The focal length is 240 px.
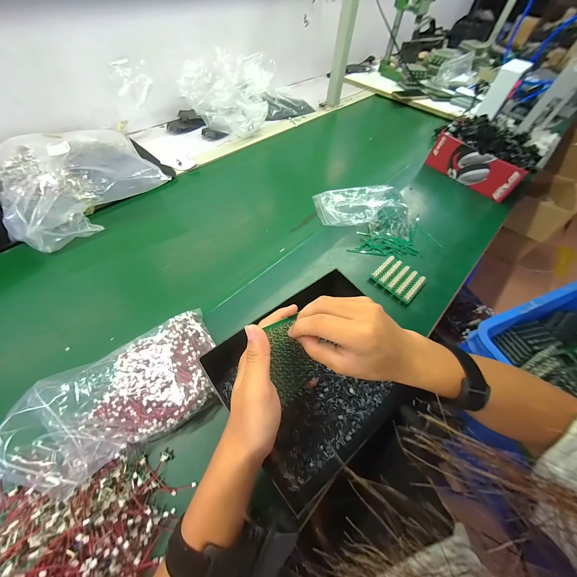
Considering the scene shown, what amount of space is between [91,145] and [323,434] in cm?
78.6

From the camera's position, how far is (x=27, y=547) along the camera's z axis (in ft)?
0.69

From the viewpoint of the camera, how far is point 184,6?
2.338 ft

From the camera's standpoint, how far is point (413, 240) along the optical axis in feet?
1.81

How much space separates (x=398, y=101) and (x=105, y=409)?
140.1 cm

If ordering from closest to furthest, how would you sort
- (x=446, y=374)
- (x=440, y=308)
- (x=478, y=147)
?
(x=446, y=374)
(x=440, y=308)
(x=478, y=147)

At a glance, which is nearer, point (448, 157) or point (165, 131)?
point (448, 157)

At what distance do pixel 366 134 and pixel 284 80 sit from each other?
1.583 ft

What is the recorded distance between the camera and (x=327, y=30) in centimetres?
105.3

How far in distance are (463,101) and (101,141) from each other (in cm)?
117.4

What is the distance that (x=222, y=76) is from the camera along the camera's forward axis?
0.78 meters

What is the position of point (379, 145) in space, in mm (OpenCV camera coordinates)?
(471, -740, 1257)

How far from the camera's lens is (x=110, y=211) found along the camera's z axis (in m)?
0.54

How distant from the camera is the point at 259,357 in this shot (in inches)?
7.97

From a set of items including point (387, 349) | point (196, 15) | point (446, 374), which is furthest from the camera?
point (196, 15)

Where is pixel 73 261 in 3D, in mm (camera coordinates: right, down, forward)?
(-434, -55, 490)

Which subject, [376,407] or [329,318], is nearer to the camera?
[329,318]

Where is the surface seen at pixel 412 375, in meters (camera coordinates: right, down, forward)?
(0.115, 0.080, 0.224)

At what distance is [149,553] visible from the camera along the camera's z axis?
0.26 m

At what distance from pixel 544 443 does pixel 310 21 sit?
1464 mm

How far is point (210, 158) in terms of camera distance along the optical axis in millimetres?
730

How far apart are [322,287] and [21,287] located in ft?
1.79
